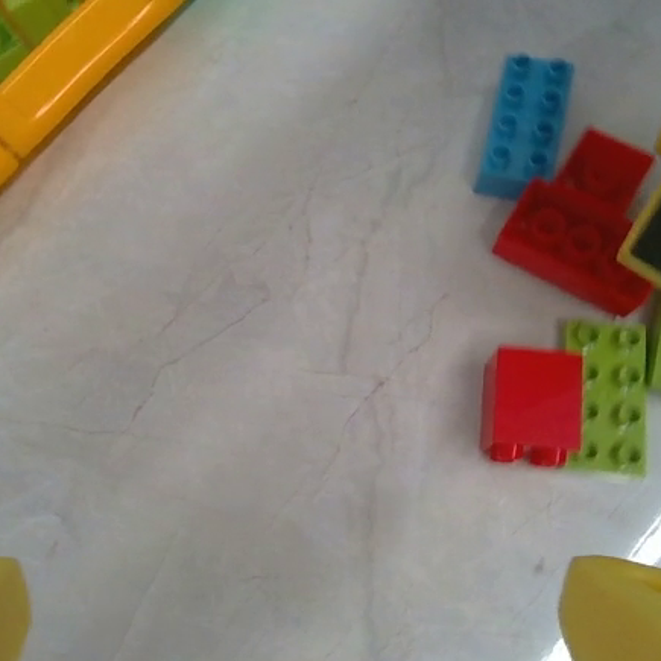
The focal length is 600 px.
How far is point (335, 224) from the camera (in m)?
0.289
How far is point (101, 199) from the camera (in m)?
0.310
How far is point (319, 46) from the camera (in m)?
0.315
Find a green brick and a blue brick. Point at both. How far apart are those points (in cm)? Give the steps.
Green brick: at (613, 347), depth: about 24.7 cm
Blue brick: at (535, 87), depth: about 27.0 cm
Difference in the image plane: about 12.2 cm
Depth difference = 27.0 - 24.7 = 2.3 cm
Total distance = sqrt(difference in the image plane^2 + depth difference^2) = sqrt(12.2^2 + 2.3^2) = 12.4 cm
